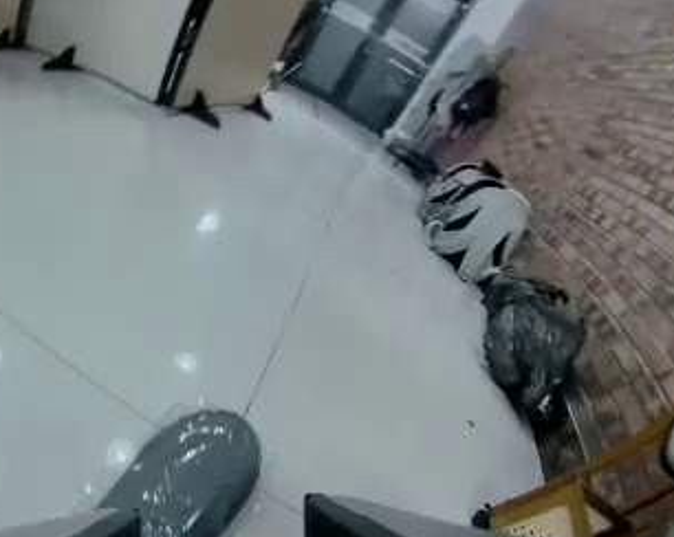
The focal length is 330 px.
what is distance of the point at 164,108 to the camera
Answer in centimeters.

Its depth is about 104.3 cm.

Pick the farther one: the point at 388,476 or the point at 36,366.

The point at 388,476 is more distant.

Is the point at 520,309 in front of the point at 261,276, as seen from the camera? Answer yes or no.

No

